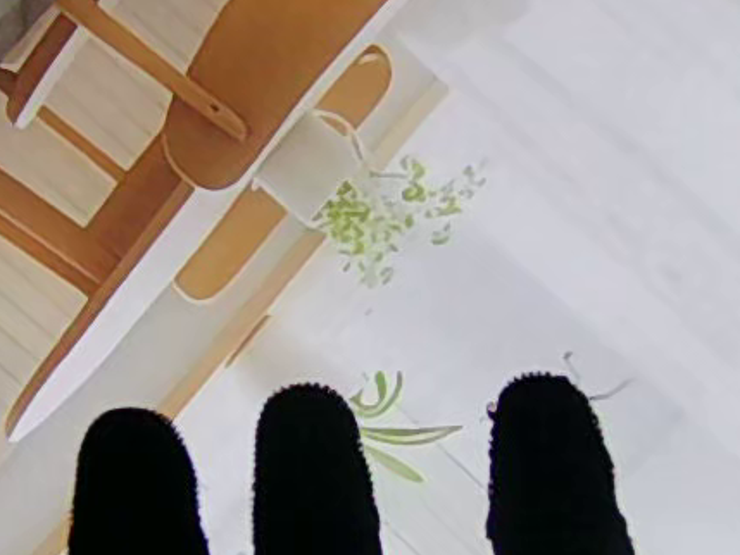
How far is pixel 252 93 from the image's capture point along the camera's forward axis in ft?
1.49

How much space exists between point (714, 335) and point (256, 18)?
259mm

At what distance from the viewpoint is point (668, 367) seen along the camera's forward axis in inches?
16.77

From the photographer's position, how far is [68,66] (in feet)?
1.53

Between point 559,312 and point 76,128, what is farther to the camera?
point 76,128

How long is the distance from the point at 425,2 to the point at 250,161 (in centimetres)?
10.9

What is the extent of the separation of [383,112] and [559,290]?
0.12 m

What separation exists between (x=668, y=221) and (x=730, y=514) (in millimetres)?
137

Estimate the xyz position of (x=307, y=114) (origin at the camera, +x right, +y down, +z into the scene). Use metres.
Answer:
(-0.029, -0.075, 0.449)

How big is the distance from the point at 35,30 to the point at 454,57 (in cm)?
20.1

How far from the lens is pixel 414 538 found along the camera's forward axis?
43.5cm

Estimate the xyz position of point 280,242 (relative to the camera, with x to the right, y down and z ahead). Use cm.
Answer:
(-4.2, -1.6, 45.0)

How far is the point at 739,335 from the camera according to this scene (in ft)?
1.40

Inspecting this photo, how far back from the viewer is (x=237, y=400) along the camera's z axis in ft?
1.49

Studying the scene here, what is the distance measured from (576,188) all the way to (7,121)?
0.28 m

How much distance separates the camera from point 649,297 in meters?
0.43

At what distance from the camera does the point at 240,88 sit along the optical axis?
17.89 inches

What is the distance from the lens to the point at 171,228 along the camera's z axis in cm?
45.9

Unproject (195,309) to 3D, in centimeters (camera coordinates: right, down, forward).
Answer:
(-8.4, 1.6, 45.7)
